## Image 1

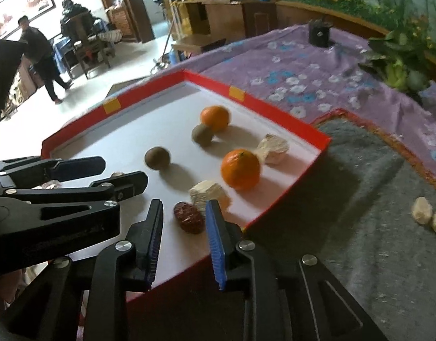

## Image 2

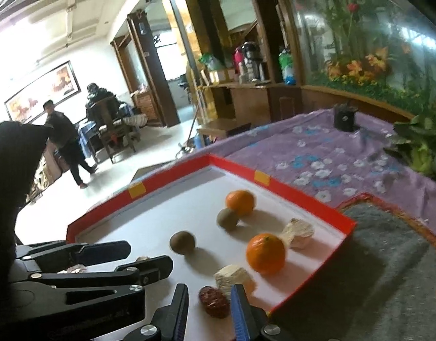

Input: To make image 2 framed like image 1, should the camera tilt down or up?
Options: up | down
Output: down
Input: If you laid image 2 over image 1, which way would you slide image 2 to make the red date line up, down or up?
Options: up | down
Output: up
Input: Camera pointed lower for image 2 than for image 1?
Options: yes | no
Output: no
